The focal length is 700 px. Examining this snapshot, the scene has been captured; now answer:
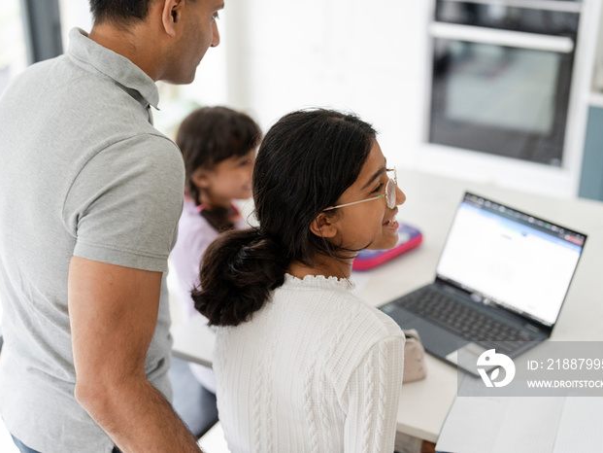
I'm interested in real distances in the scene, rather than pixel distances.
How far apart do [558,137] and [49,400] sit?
299 cm

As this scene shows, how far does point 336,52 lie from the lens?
13.0ft

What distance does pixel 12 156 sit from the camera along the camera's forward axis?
3.69 ft

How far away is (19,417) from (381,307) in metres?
0.83

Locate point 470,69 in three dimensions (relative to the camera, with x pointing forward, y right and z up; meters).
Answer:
(3.69, 0.89, 0.83)

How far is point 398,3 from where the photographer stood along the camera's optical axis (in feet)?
12.0

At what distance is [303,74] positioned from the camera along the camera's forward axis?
4.11 meters

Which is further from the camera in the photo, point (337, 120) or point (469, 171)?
point (469, 171)

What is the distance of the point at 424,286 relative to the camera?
1.78 metres

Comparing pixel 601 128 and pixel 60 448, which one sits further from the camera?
pixel 601 128

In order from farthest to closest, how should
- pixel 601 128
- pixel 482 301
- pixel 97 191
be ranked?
1. pixel 601 128
2. pixel 482 301
3. pixel 97 191

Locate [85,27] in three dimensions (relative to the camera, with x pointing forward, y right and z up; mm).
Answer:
(3072, -946, 872)

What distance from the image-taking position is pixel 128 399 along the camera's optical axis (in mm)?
1040

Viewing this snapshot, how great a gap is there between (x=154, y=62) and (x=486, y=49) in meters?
2.75

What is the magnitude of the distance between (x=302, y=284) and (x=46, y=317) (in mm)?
435

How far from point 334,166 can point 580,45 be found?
264cm

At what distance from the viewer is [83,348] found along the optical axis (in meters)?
1.02

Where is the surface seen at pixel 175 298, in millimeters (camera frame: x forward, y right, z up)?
(2848, -514, -295)

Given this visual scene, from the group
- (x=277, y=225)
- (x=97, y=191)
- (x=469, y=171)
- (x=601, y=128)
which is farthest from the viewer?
(x=469, y=171)

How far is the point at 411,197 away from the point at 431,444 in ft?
3.22

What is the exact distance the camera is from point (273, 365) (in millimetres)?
1150

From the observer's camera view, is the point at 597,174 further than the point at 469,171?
No

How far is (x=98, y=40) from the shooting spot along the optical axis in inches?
46.0
